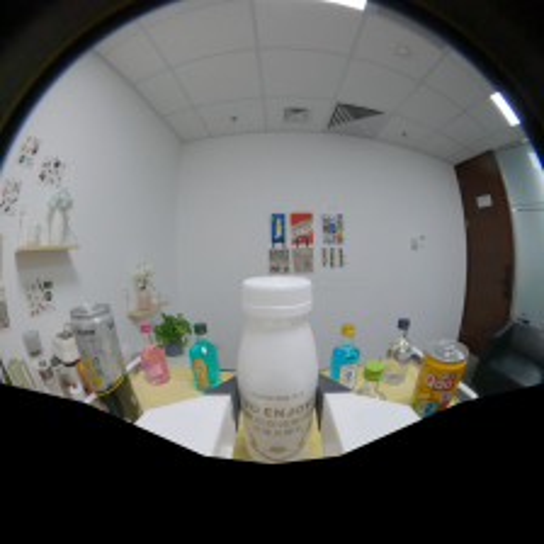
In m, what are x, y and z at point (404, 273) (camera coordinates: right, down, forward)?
(1.402, -0.003, 1.943)

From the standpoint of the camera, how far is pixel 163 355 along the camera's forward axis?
10.85 inches

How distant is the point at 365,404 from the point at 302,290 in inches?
2.39

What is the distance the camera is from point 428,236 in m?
1.904

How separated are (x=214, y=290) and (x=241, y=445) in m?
1.917

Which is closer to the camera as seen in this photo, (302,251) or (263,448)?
(263,448)

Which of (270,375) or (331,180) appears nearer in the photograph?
(270,375)

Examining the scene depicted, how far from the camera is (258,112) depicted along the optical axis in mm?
1520

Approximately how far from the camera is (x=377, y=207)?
1.899 meters

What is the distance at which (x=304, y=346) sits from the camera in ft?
0.310

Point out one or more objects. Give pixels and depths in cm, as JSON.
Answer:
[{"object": "table", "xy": [183, 387], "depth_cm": 26.4}]

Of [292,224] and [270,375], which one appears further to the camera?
[292,224]

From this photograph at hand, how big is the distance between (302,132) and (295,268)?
1.448 metres

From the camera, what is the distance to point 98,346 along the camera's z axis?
0.456 ft

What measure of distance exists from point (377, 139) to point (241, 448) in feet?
8.727

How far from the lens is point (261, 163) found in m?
1.899

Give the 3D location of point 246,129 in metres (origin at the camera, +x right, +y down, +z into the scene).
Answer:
(-0.263, -1.477, 1.805)

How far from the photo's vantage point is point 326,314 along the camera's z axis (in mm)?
1996
